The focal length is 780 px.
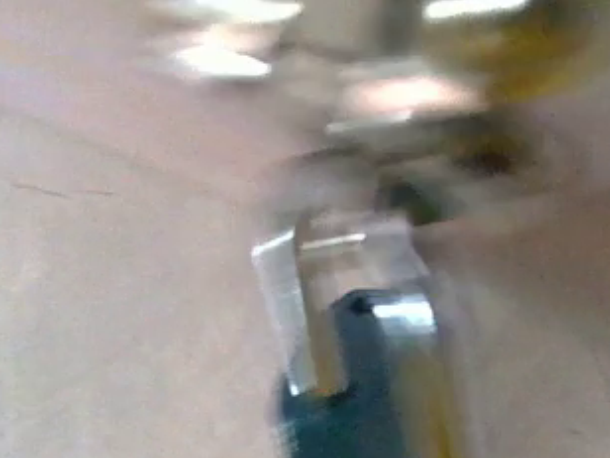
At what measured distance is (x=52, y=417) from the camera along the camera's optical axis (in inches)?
4.31

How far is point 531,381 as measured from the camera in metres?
0.10

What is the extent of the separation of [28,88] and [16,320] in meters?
0.04

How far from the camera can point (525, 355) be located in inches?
3.91

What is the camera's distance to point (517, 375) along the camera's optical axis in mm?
99

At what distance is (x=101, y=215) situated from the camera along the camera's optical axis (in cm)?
11.7

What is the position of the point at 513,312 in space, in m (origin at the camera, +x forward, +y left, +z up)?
(0.101, -0.028, -0.011)

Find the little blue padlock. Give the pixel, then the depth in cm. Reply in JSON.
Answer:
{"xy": [359, 453], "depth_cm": 7.5}

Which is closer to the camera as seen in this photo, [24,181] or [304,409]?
[304,409]

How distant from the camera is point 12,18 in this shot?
13.0cm

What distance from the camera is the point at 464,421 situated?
0.320 ft

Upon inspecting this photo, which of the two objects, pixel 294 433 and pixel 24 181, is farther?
pixel 24 181

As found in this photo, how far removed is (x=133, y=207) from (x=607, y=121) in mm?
68

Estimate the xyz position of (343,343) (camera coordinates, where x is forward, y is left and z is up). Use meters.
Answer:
(0.080, -0.004, -0.012)

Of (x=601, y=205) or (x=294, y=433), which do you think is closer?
(x=294, y=433)

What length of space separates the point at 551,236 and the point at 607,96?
0.85 inches

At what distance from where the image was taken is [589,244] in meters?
0.10

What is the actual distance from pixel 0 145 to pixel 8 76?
0.01 metres
